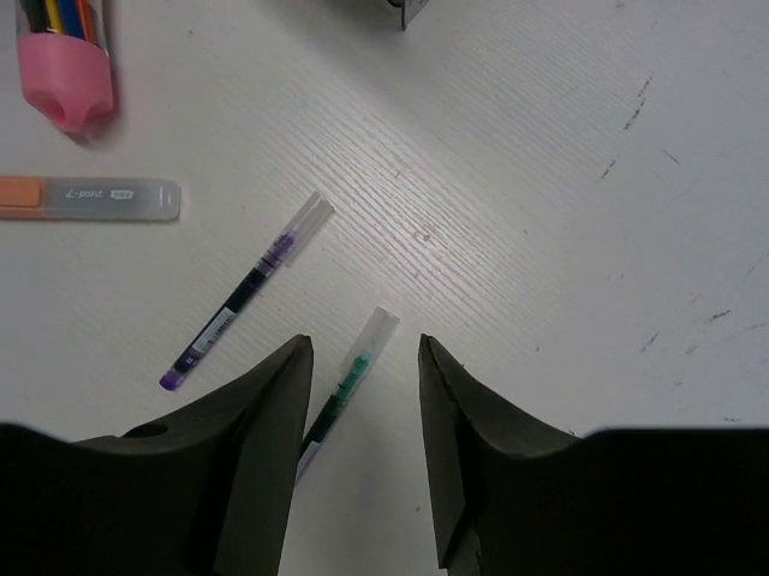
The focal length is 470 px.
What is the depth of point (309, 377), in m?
0.155
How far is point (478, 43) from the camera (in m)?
0.279
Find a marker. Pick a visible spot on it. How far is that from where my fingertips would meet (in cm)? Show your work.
Where the fingertips would meet: pixel (364, 347), depth ≈ 14.9 cm
Marker: pixel (316, 210), depth ≈ 27.3 cm
Forward = object depth - fingertip depth = 27.3 - 14.9 = 12.4 cm
Right of the fingertips ≈ -3.3 cm
Down from the fingertips ≈ -6.6 cm
Distance = √(forward² + right² + down²) = √(12.4² + (-3.3)² + (-6.6)²) = 14.4 cm
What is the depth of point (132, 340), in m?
0.273
